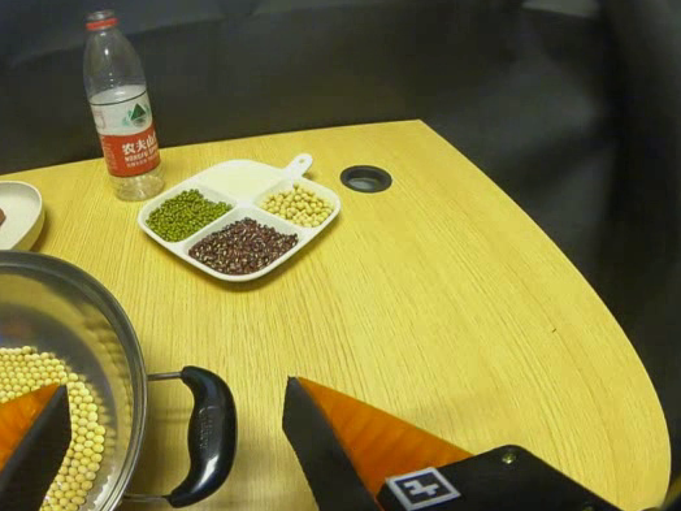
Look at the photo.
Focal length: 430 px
[INFO] distance from camera to the table seen at [439, 302]: 12.5 in.
[INFO] farther from camera (the point at [156, 211] vs the point at [384, 385]): The point at [156, 211].
[INFO] point-to-point distance the point at [156, 211]–the point at [289, 143]: 8.6 in.
[INFO] the point at [303, 70] depth (from camera): 19.3 in.
